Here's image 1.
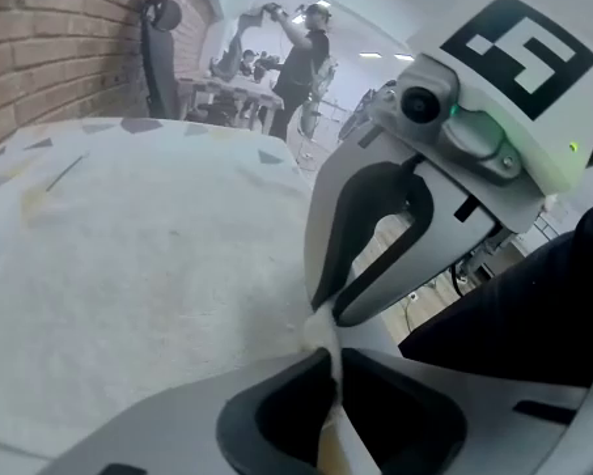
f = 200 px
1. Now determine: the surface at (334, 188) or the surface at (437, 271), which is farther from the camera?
The surface at (334, 188).
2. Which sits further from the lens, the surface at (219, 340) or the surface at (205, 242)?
That's the surface at (205, 242).
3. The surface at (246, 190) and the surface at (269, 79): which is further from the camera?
The surface at (269, 79), I'd say.
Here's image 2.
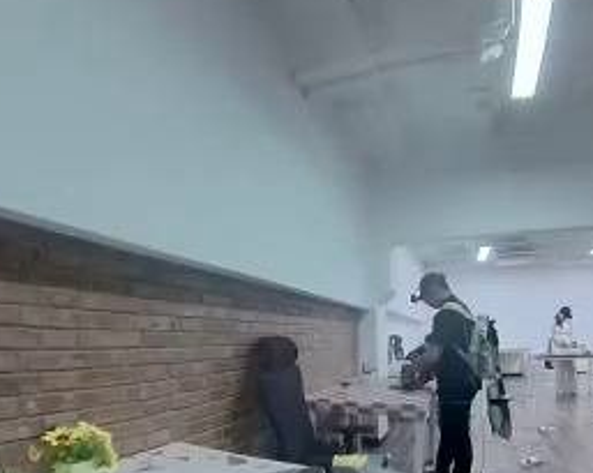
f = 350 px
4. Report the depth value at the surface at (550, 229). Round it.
Its depth is about 2.84 m.
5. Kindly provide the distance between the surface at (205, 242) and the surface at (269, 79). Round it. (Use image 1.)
Just about 1.93 m.
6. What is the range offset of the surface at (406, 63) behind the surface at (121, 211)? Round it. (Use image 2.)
The gap is 1.12 m.
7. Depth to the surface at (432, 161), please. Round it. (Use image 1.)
0.09 m from the camera.
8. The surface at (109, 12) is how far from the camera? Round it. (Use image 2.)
Around 0.96 m.
